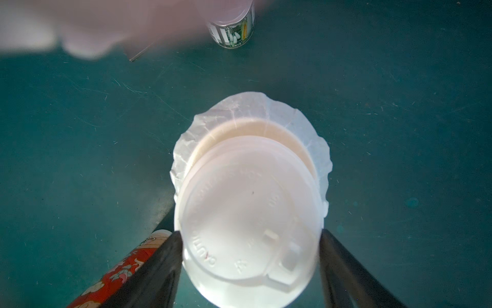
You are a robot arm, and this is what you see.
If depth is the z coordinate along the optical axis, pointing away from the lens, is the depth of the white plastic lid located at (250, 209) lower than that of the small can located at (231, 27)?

yes

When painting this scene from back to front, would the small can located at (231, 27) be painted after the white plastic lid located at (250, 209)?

no

